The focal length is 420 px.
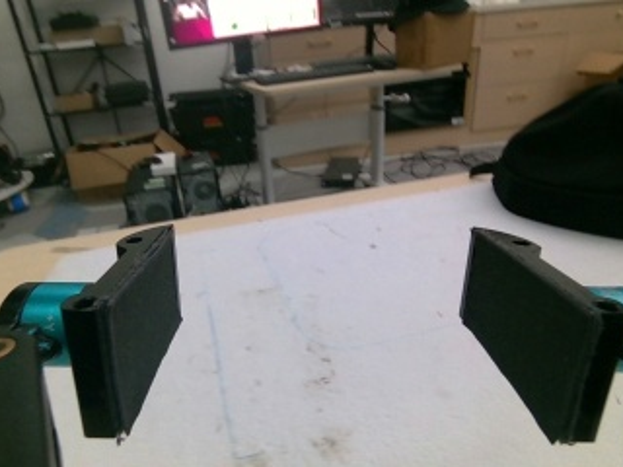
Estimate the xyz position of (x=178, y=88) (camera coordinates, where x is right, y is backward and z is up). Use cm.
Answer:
(-93.0, -286.8, 100.7)

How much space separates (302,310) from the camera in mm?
290

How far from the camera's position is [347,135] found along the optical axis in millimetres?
2046

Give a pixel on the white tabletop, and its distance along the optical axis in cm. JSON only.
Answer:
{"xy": [316, 292], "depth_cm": 30.9}

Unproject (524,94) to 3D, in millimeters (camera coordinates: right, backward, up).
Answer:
(1395, -2880, 918)

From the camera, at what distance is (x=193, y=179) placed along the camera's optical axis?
1654 millimetres

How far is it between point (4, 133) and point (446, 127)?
9.561 feet

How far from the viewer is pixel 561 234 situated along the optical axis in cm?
37.1

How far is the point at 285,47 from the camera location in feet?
7.92

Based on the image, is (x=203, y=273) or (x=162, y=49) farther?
(x=162, y=49)

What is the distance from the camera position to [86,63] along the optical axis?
2.76 metres

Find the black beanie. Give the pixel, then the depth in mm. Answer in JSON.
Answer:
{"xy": [608, 162], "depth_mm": 366}

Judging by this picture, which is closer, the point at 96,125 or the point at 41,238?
the point at 41,238

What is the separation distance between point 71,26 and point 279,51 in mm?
1357

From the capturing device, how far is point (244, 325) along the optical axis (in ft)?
0.91

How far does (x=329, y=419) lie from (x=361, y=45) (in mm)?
2612

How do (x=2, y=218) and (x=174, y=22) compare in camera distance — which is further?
(x=2, y=218)

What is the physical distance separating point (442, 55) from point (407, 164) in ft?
3.65

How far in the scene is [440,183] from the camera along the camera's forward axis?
0.52 meters
